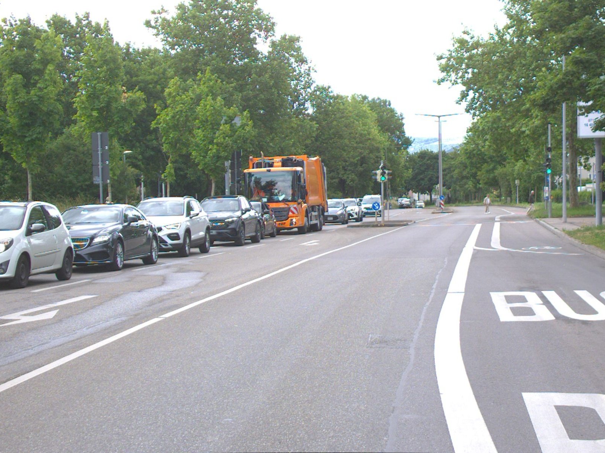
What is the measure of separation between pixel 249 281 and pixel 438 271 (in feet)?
12.4

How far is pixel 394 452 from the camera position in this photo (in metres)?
7.47

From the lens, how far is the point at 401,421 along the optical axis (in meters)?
8.43

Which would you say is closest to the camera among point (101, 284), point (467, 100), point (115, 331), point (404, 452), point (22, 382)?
point (404, 452)

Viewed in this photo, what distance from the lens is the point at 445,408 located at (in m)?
8.96

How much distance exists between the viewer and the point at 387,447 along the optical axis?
7686mm

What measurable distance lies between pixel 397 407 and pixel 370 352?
3.04 m

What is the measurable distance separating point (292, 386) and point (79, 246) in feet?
47.8

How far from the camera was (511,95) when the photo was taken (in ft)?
247

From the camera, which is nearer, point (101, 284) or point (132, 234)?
point (101, 284)

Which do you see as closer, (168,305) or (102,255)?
(168,305)

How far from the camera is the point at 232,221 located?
41.2 meters

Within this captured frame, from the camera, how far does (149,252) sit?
1124 inches

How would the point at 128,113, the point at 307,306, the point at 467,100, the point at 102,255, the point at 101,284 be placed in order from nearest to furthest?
the point at 307,306 → the point at 101,284 → the point at 102,255 → the point at 128,113 → the point at 467,100

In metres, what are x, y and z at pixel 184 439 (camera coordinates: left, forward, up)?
(0.71, 7.82, -1.28)

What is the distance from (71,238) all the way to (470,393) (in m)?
14.9

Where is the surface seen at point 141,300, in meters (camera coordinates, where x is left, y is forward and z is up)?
(2.18, 17.61, -1.00)

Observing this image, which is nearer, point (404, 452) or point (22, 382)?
point (404, 452)

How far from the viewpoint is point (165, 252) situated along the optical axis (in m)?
29.8

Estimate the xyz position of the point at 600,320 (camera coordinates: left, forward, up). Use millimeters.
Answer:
(-3340, 14509, -1046)

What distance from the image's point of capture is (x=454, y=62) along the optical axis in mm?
72746

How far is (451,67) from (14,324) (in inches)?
2404

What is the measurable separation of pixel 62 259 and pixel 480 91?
53.5 metres
